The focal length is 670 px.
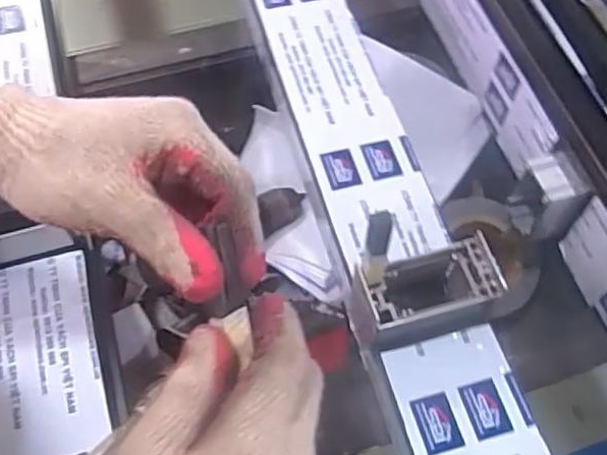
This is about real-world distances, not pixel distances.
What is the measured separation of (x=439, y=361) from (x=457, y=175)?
0.937 feet

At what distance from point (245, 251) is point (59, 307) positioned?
0.285 metres

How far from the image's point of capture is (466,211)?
2.367ft

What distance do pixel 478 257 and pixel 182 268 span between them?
0.968 ft

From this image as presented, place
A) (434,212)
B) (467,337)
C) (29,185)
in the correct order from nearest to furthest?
(29,185), (467,337), (434,212)

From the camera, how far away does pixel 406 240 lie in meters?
0.594

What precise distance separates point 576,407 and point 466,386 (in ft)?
3.526

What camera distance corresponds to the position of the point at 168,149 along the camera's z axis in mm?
328

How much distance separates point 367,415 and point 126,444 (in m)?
0.323

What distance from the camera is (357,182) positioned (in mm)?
623

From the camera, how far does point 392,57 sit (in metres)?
0.744

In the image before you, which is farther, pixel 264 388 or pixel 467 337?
pixel 467 337

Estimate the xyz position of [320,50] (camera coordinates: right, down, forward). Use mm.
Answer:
(18, -188, 707)

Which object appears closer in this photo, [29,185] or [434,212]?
[29,185]

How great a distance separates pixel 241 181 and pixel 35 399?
0.970 ft

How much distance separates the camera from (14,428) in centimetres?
50.5

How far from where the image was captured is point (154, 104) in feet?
1.103

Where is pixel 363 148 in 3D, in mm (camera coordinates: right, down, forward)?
(57, -76, 641)

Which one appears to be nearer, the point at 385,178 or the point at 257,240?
the point at 257,240

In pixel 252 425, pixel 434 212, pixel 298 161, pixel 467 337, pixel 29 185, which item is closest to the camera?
pixel 252 425

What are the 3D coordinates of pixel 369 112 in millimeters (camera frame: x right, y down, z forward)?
(65, -115, 664)

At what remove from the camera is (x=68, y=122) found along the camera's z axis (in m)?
0.320

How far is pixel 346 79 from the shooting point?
684 mm
